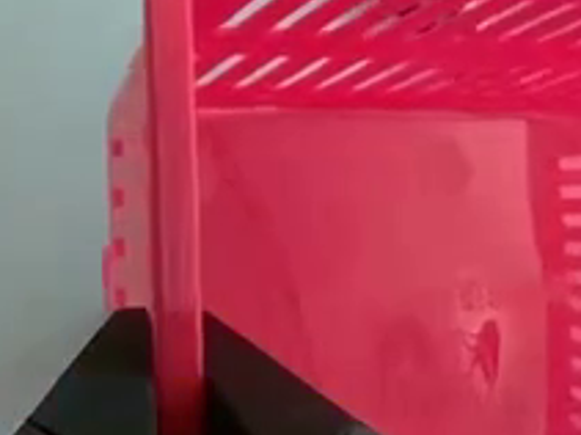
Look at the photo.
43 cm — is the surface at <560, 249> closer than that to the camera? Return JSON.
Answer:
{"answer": true}
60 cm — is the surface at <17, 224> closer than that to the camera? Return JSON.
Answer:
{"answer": true}
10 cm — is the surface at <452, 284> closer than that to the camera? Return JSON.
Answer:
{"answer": false}
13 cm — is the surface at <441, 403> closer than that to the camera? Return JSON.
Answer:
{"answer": false}
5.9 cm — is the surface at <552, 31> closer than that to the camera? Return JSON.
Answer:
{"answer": false}
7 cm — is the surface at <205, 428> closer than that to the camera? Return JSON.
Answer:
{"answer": false}
